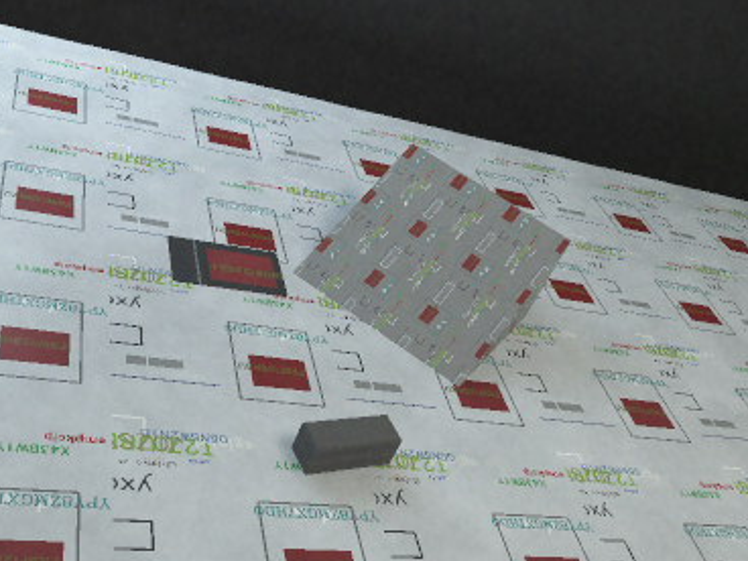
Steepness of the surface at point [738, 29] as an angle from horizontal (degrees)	90 degrees
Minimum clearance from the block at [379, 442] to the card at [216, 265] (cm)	14.2 cm
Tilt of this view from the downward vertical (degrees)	58 degrees
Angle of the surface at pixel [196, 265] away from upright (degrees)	90 degrees
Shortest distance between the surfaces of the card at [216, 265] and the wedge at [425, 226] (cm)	0.9 cm
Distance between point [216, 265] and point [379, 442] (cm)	20.3 cm
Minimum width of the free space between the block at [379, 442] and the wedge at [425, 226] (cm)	10.1 cm
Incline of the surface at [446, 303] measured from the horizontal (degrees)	30 degrees
